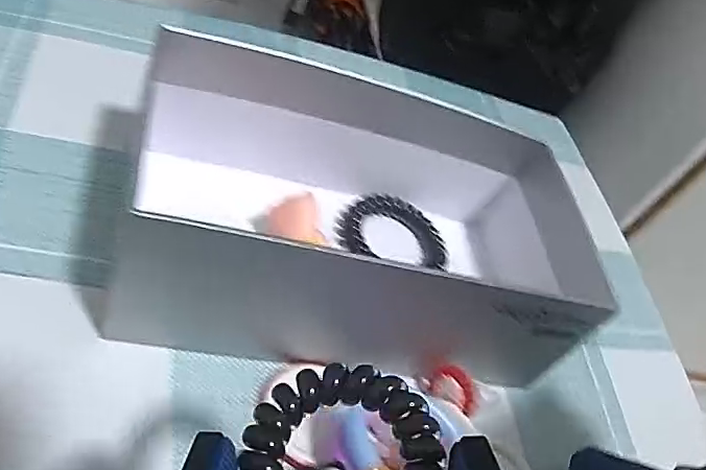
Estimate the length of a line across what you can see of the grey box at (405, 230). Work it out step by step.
Actual span ≈ 19.5 cm
Endpoints: (134, 182), (600, 266)
Span in pixels = √((600 − 134)² + (266 − 182)²) = 474 px
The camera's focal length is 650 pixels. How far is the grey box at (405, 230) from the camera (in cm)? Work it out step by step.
Depth = focal length × actual span ÷ span in pixels = 650 × 19.5 ÷ 474 = 26.7 cm
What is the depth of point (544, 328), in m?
0.23
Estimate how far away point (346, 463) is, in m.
0.19
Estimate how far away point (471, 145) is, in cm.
28.4
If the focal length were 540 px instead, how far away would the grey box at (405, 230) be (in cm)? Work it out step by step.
Depth = focal length × actual span ÷ span in pixels = 540 × 19.5 ÷ 474 = 22.2 cm
